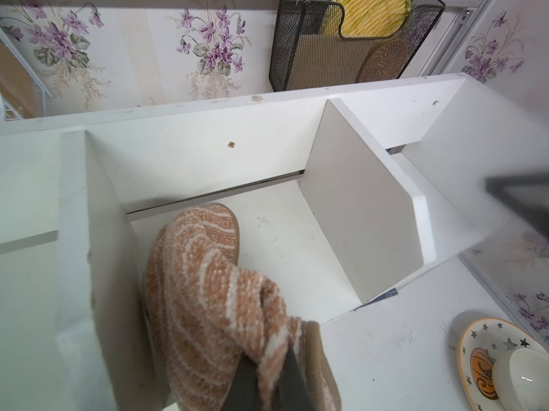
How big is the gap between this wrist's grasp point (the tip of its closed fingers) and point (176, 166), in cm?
13.7

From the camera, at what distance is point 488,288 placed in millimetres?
556

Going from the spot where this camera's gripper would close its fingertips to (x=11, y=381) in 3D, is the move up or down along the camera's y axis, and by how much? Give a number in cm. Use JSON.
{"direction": "down", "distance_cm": 6.0}

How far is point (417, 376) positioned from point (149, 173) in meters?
0.523

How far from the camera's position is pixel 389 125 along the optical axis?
0.870 feet

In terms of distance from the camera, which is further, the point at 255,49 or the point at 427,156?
the point at 255,49

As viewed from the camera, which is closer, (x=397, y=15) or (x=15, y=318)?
(x=15, y=318)

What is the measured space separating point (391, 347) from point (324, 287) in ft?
1.067

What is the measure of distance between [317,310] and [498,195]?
0.765ft

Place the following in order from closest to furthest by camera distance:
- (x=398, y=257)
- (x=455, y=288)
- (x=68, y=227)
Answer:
(x=68, y=227)
(x=398, y=257)
(x=455, y=288)

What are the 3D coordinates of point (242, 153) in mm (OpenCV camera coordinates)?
(-29, -43, 202)

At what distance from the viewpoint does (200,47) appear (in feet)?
1.239

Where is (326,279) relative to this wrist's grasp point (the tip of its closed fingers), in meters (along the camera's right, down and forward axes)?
(0.052, 0.018, 0.129)

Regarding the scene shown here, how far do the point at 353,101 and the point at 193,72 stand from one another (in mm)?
314

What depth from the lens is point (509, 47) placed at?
0.493 meters

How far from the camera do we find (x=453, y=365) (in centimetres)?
43.7

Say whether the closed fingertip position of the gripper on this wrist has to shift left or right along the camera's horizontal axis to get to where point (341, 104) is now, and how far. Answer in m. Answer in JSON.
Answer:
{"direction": "right", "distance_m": 0.058}

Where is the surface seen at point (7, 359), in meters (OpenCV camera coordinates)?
(-0.184, 0.099, 0.154)

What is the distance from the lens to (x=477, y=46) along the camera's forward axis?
1.749 ft

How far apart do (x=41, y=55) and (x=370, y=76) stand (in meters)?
0.515

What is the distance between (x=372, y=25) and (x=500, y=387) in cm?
60.1

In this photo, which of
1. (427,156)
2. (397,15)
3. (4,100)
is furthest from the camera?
(397,15)

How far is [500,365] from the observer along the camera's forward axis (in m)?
0.399

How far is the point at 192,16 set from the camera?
1.129ft

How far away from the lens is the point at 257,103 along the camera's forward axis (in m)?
0.172

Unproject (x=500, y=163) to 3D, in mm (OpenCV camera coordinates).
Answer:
(238, -42, 249)
